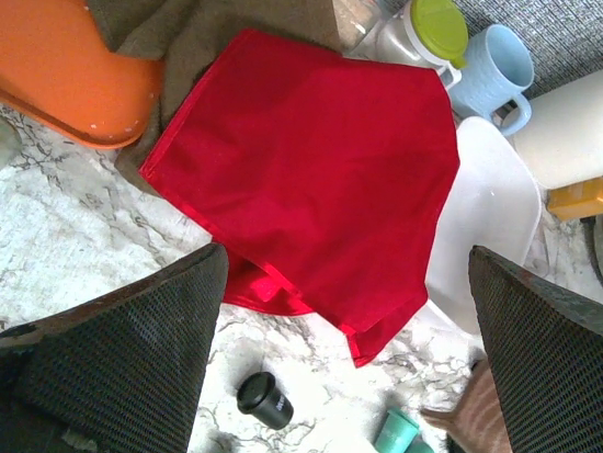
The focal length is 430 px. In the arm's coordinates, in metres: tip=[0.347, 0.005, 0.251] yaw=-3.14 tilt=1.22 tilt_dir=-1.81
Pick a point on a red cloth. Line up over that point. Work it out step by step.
Red cloth: pixel (310, 156)
Going straight down, the gripper lands at: (177, 292)
Offset right in the picture ≈ 0.094 m
Offset up in the picture ≈ 0.124 m
Picture right, in the arm's axes = (cos(yaw), sin(yaw)) = (cos(-3.14), sin(-3.14)) = (-1.000, -0.002)
Picture up, in the arm's axes = (-sin(yaw), cos(yaw)) = (0.002, -1.000)
Move = offset right · picture right + offset up · picture up = 0.094 · (-1.000, -0.002) + 0.124 · (0.002, -1.000) = (-0.094, -0.124) m
New position = tip + move = (0.347, 0.005) + (-0.094, -0.124) = (0.253, -0.119) m
Distance to move = √((-0.094)² + (-0.124)²) = 0.156 m
Lined up before moving (within 0.02 m)? 0.156 ≥ 0.02, so no
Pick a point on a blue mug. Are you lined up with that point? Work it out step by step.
Blue mug: pixel (498, 72)
Going straight down, the gripper lands at: (177, 292)
Offset right in the picture ≈ 0.313 m
Offset up in the picture ≈ 0.262 m
Picture right, in the arm's axes = (cos(yaw), sin(yaw)) = (cos(-3.14), sin(-3.14)) = (-1.000, -0.002)
Picture up, in the arm's axes = (-sin(yaw), cos(yaw)) = (0.002, -1.000)
Move = offset right · picture right + offset up · picture up = 0.313 · (-1.000, -0.002) + 0.262 · (0.002, -1.000) = (-0.312, -0.263) m
New position = tip + move = (0.347, 0.005) + (-0.312, -0.263) = (0.035, -0.258) m
Distance to move = √((-0.312)² + (-0.263)²) = 0.408 m
Lined up (within 0.02 m)? 0.408 ≥ 0.02, so no
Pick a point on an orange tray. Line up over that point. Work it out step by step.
Orange tray: pixel (89, 92)
Going straight down, the gripper lands at: (177, 292)
Offset right in the picture ≈ -0.086 m
Offset up in the picture ≈ 0.152 m
Picture right, in the arm's axes = (cos(yaw), sin(yaw)) = (cos(-3.14), sin(-3.14)) = (-1.000, -0.002)
Picture up, in the arm's axes = (-sin(yaw), cos(yaw)) = (0.002, -1.000)
Move = offset right · picture right + offset up · picture up = -0.086 · (-1.000, -0.002) + 0.152 · (0.002, -1.000) = (0.086, -0.152) m
New position = tip + move = (0.347, 0.005) + (0.086, -0.152) = (0.433, -0.147) m
Distance to move = √(0.086² + (-0.152)²) = 0.175 m
Lined up before moving (within 0.02 m)? 0.175 ≥ 0.02, so no
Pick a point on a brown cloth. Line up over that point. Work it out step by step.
Brown cloth: pixel (173, 7)
Going straight down, the gripper lands at: (177, 292)
Offset right in the picture ≈ -0.035 m
Offset up in the picture ≈ 0.248 m
Picture right, in the arm's axes = (cos(yaw), sin(yaw)) = (cos(-3.14), sin(-3.14)) = (-1.000, -0.002)
Picture up, in the arm's axes = (-sin(yaw), cos(yaw)) = (0.002, -1.000)
Move = offset right · picture right + offset up · picture up = -0.035 · (-1.000, -0.002) + 0.248 · (0.002, -1.000) = (0.035, -0.248) m
New position = tip + move = (0.347, 0.005) + (0.035, -0.248) = (0.382, -0.243) m
Distance to move = √(0.035² + (-0.248)²) = 0.250 m
Lined up before moving (within 0.02 m)? 0.250 ≥ 0.02, so no
